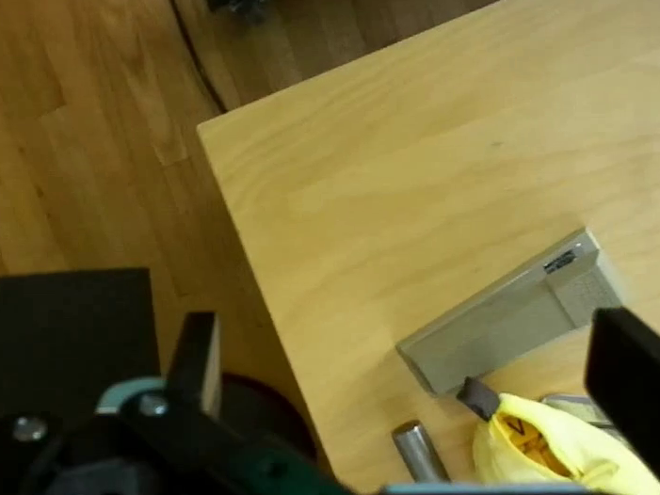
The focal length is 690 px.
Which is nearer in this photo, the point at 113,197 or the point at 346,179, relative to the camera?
the point at 346,179

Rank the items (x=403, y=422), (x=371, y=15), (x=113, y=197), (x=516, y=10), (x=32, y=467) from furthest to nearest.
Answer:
(x=113, y=197) → (x=371, y=15) → (x=403, y=422) → (x=516, y=10) → (x=32, y=467)

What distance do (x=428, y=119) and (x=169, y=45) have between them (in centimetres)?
80.4

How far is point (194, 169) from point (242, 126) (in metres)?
0.75

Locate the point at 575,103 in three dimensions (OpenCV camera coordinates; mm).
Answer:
(148, -88, 432)

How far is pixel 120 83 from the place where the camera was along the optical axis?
1.14m

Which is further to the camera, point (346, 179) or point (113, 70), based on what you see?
point (113, 70)

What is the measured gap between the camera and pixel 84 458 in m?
0.11

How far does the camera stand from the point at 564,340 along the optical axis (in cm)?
45.7

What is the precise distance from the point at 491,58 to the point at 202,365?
35.1 cm

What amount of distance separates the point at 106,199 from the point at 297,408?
50.0 centimetres

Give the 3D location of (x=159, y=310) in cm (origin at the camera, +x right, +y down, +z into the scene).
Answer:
(-30.5, 11.2, 121.4)

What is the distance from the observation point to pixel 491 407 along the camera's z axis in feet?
1.25

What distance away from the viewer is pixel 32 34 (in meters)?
1.13

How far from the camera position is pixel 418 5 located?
109.2cm

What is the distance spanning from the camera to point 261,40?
1.11m

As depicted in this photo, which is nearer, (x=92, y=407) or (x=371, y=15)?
(x=371, y=15)

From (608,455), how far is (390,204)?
0.20 m

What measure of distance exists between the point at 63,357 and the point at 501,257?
1.01 metres

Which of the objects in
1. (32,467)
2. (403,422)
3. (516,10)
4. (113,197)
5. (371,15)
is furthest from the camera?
(113,197)

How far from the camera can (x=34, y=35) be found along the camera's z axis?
1135 millimetres

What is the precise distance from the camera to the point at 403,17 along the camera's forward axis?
1096mm

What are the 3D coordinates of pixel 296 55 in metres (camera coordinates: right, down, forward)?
(-0.056, -0.310, 1.116)
